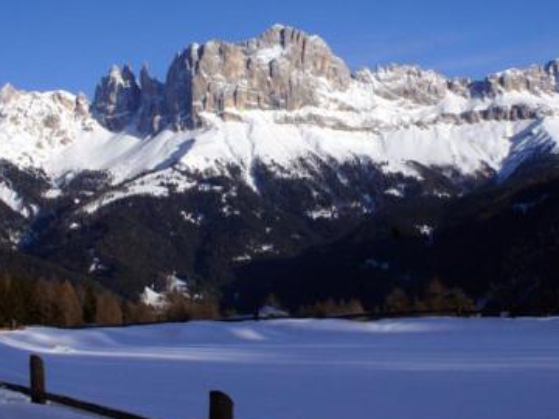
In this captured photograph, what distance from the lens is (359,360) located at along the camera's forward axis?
24116 millimetres

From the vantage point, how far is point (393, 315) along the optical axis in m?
41.7

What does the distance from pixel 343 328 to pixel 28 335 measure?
1237 cm

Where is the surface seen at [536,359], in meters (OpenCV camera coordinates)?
(5.76, 3.36, 22.55)

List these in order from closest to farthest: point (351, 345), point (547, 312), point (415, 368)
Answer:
point (415, 368)
point (351, 345)
point (547, 312)

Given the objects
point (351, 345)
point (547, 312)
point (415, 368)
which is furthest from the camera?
point (547, 312)

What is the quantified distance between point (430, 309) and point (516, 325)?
7976mm

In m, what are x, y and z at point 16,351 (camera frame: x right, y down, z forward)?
(-8.06, 4.35, 29.39)

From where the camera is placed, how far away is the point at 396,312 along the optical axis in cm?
4166

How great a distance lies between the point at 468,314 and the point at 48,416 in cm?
3407

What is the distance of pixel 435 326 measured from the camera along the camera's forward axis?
38.3m

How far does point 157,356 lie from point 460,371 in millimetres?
11418

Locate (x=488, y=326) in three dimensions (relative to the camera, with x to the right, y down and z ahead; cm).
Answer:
(768, 432, 3686)

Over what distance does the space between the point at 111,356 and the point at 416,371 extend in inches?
469

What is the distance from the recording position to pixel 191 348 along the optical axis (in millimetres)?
33056

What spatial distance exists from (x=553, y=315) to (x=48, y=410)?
3423 centimetres

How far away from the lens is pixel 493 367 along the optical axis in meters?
20.8

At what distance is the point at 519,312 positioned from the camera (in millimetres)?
43676

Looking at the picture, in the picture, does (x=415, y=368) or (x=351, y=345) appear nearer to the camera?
(x=415, y=368)

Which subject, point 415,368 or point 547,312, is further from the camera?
point 547,312

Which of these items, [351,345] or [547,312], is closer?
[351,345]

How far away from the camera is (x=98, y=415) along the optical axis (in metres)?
11.0

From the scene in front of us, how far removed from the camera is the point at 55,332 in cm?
3908
